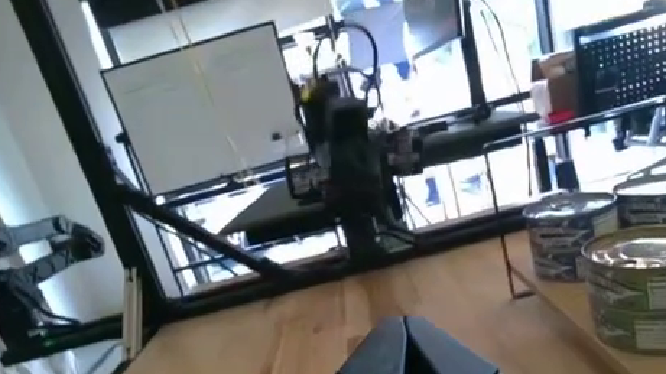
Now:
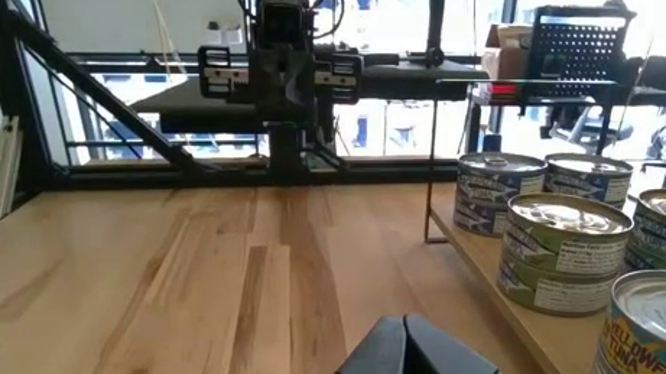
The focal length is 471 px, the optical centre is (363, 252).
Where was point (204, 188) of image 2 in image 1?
[295, 291]
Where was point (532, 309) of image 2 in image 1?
[637, 353]
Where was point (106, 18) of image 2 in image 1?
[188, 156]
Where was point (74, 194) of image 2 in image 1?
[188, 321]
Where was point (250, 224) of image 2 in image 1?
[342, 317]
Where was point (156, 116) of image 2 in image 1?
[243, 234]
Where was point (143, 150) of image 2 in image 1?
[238, 269]
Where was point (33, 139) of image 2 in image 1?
[149, 282]
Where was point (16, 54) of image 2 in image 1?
[127, 218]
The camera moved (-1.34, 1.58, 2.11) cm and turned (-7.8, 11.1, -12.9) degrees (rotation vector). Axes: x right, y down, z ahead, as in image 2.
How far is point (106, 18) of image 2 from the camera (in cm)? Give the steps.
In image 1: (188, 156)
Lens distortion: small
Without the rotation = (188, 156) rotated by (7.8, -11.1, 12.9) degrees = (103, 20)
Parallax in x = 103 - 106 = -3 px, too small to triangulate
Depth by eye ~ 241.2 cm
